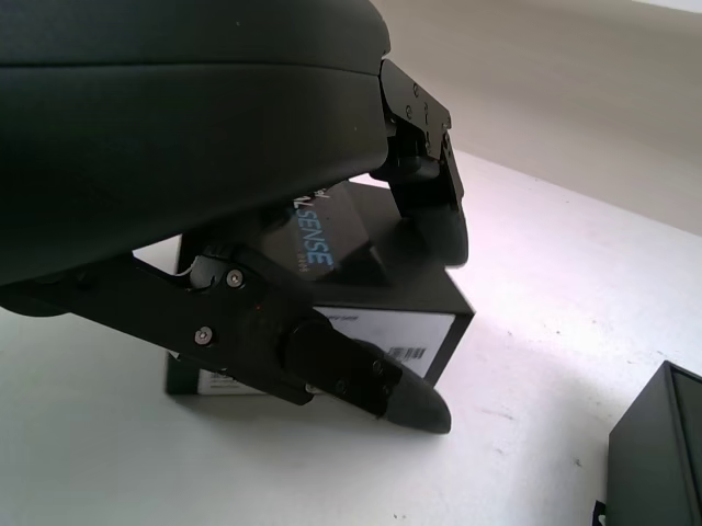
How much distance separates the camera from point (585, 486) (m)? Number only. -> 0.102
